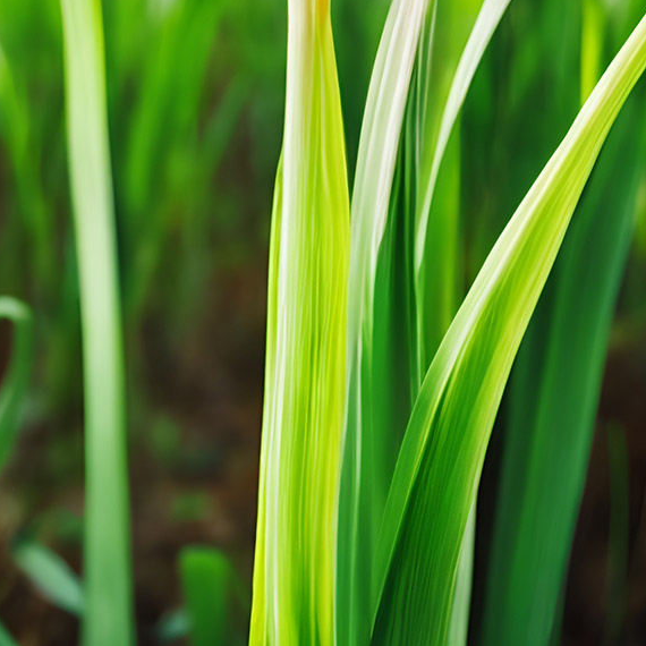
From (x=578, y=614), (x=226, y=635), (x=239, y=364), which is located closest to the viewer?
(x=226, y=635)

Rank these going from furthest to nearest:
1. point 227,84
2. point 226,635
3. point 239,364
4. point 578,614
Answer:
1. point 227,84
2. point 239,364
3. point 578,614
4. point 226,635

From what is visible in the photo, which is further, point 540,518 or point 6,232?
point 6,232

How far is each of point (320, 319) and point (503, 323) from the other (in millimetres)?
43

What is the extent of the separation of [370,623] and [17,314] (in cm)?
20

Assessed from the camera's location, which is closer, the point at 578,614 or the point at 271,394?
the point at 271,394

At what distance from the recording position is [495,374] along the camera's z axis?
21 centimetres

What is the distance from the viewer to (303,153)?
0.20 m

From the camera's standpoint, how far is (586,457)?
0.94 ft

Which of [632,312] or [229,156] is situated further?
[229,156]

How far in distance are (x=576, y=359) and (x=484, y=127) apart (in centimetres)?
10

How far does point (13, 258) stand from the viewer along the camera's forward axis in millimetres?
681

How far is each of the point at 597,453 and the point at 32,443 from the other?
410 millimetres

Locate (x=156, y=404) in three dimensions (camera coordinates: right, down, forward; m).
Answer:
(-0.14, 0.07, 0.72)

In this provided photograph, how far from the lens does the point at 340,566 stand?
25cm

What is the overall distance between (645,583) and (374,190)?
380mm

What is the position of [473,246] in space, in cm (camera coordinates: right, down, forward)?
(6, -3, 34)

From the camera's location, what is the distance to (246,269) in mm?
836

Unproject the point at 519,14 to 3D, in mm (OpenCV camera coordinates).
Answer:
(93, -146, 407)

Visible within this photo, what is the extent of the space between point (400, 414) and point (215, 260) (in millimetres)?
635

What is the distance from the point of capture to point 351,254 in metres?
0.23

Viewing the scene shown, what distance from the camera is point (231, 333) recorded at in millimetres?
788

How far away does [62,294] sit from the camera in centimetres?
60
